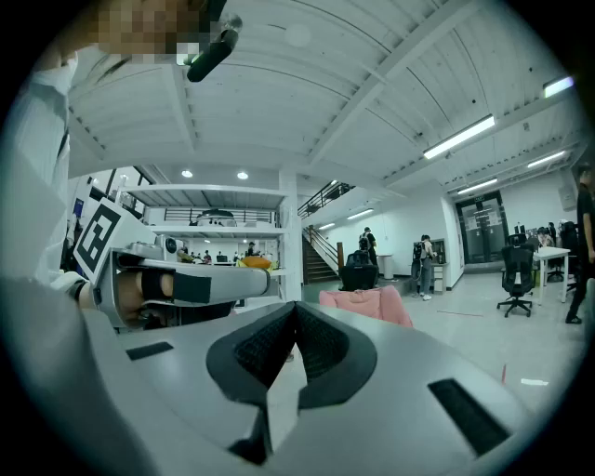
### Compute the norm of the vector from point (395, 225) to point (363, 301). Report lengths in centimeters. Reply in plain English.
The actual distance between point (395, 225) and point (363, 301) is close to 404.5 cm.

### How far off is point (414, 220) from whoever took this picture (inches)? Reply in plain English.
Point (414, 220) appears at a camera distance of 132.8 in.

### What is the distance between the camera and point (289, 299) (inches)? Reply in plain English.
Looking through the camera, point (289, 299) is about 73.3 in away.

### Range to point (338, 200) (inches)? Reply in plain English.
Along the camera's viewing axis, point (338, 200) is 185.7 in out.

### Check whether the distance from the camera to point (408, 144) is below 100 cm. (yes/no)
No.

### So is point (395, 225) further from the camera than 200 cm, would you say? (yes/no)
Yes.

